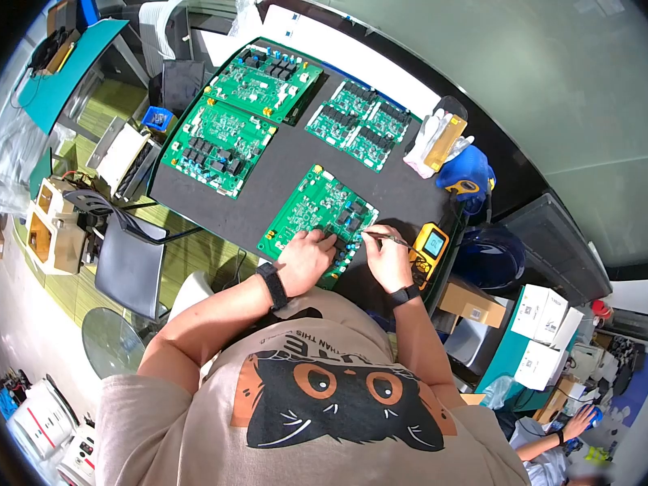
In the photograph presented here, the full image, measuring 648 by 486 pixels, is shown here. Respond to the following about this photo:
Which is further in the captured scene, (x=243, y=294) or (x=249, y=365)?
(x=243, y=294)

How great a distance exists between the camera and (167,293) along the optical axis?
1182 millimetres

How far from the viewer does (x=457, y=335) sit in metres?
1.09

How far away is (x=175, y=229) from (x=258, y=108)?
3.393ft

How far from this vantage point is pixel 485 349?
0.90 m

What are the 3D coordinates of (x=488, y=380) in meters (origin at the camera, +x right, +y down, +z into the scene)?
(0.644, 0.553, 0.716)

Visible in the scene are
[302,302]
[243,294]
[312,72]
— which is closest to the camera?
[243,294]

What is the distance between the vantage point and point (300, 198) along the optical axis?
0.48 meters

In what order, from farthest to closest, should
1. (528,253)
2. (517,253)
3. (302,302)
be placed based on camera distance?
(528,253) > (517,253) > (302,302)

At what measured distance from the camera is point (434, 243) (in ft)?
1.70

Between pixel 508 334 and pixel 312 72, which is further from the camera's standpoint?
pixel 508 334

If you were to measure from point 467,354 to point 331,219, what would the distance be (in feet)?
3.33

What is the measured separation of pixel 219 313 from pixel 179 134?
0.39m

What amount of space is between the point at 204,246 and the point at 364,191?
1.06 meters

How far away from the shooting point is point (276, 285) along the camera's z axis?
13.65 inches

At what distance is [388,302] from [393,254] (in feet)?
0.27

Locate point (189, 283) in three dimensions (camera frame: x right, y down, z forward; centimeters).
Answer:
(-52.1, 15.1, 85.2)

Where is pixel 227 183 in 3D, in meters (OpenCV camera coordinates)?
(-0.193, -0.118, 0.458)

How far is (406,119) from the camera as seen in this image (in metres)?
0.51

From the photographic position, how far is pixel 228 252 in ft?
4.16

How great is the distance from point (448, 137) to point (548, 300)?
0.71 metres

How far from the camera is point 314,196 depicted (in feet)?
1.61

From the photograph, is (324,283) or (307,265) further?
(324,283)
